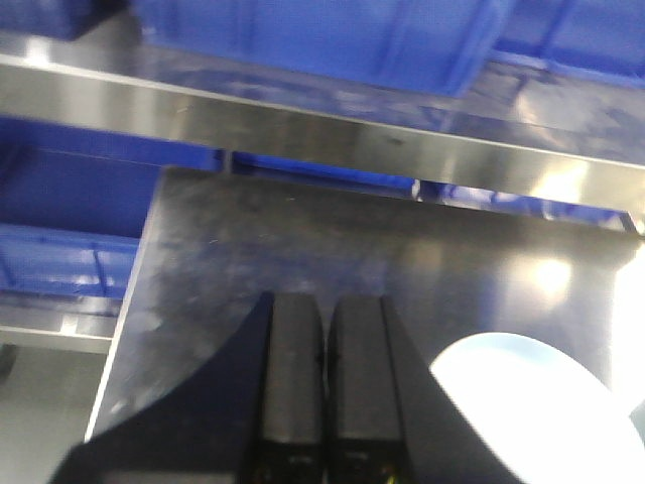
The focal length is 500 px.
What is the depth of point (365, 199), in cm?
51.5
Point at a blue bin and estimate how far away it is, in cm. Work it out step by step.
Pixel: (428, 45)
Endpoints: (178, 47), (490, 47)
Apparent span = 490 - 178 = 312 px
True span ~ 24.8 cm
Depth = focal length * true span / apparent span = 500 * 24.8 / 312 = 39.7 cm
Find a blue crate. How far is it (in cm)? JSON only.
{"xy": [590, 39], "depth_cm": 54.8}
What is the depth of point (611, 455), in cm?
39.0
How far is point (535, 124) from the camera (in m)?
0.480
